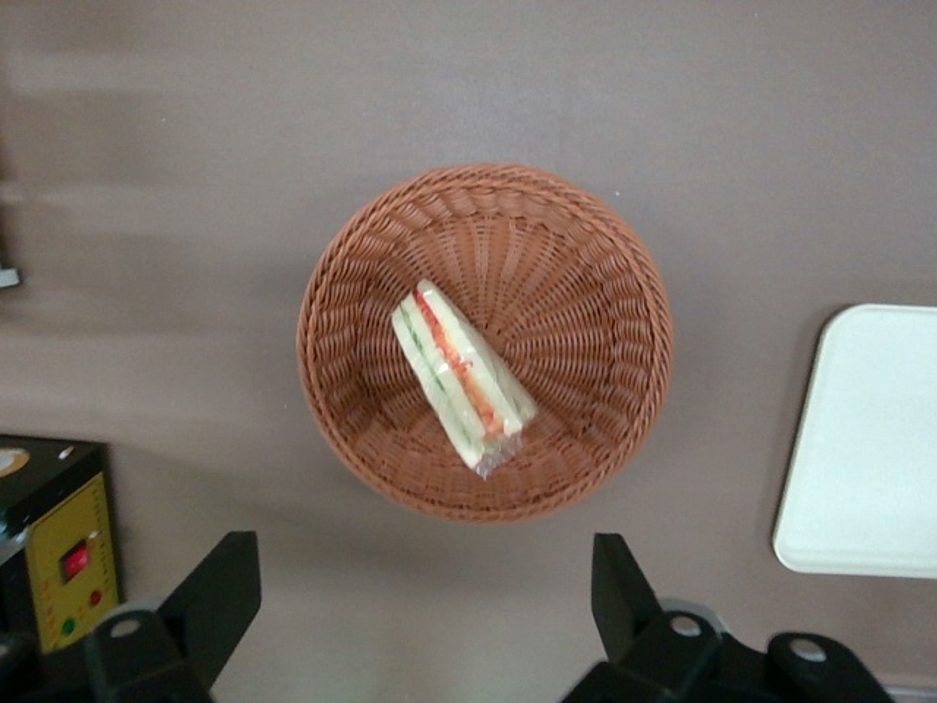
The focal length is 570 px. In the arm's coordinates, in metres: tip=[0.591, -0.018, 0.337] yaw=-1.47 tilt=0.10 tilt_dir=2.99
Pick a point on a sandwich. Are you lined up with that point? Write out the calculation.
Sandwich: at (483, 409)
Where the gripper would land: (462, 336)
Gap right in the image ≈ 0.015 m
Gap up in the image ≈ -0.043 m
Image right, in the arm's axes = (cos(yaw), sin(yaw)) = (cos(-1.47), sin(-1.47)) = (0.101, -0.995)
Image up, in the arm's axes = (-sin(yaw), cos(yaw)) = (0.995, 0.101)
Move = gap right × image right + gap up × image up = 0.015 × (0.101, -0.995) + (-0.043) × (0.995, 0.101) = (-0.041, -0.019) m
New position = tip + move = (0.591, -0.018) + (-0.041, -0.019) = (0.550, -0.037) m
Distance to move = √((-0.041)² + (-0.019)²) = 0.045 m
Lined up (within 0.02 m)? 0.045 ≥ 0.02, so no
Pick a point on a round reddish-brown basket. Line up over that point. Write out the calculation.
Round reddish-brown basket: at (548, 271)
Where the gripper would land: (462, 336)
Gap right in the image ≈ 0.068 m
Gap up in the image ≈ 0.040 m
Image right, in the arm's axes = (cos(yaw), sin(yaw)) = (cos(-1.47), sin(-1.47)) = (0.101, -0.995)
Image up, in the arm's axes = (-sin(yaw), cos(yaw)) = (0.995, 0.101)
Move = gap right × image right + gap up × image up = 0.068 × (0.101, -0.995) + 0.040 × (0.995, 0.101) = (0.047, -0.064) m
New position = tip + move = (0.591, -0.018) + (0.047, -0.064) = (0.638, -0.082) m
Distance to move = √(0.047² + (-0.064)²) = 0.079 m
Already lined up (within 0.02 m)? 0.079 ≥ 0.02, so no
